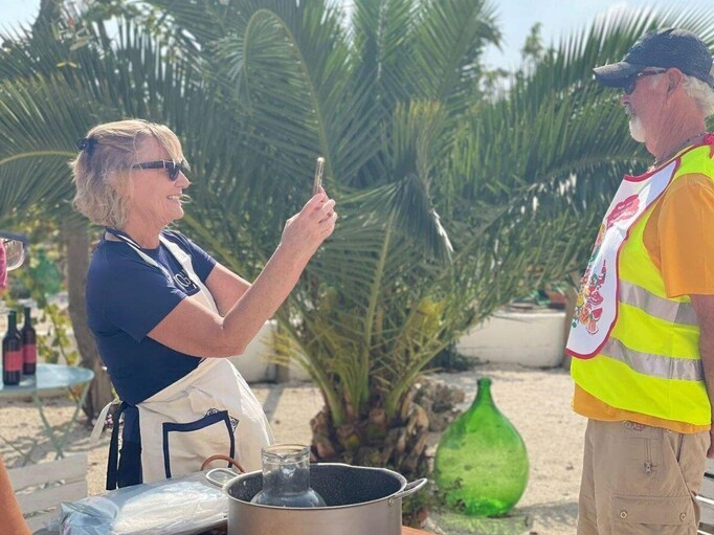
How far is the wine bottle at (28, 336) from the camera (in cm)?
562.1
